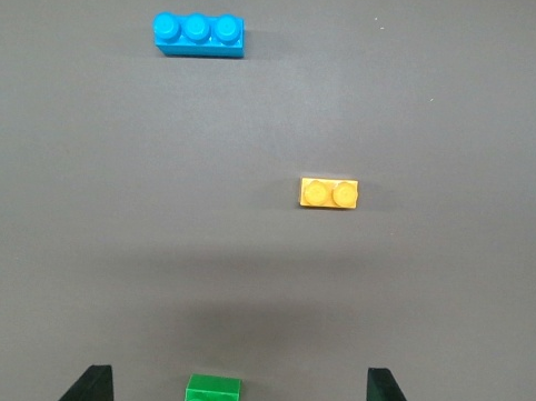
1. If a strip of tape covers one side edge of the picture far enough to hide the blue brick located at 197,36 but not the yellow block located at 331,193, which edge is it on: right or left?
left
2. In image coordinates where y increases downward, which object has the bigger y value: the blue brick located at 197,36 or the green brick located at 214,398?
the green brick
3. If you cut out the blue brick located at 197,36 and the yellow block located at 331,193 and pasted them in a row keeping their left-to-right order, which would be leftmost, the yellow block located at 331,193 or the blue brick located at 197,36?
the blue brick
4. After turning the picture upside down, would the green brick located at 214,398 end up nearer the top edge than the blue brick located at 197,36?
yes
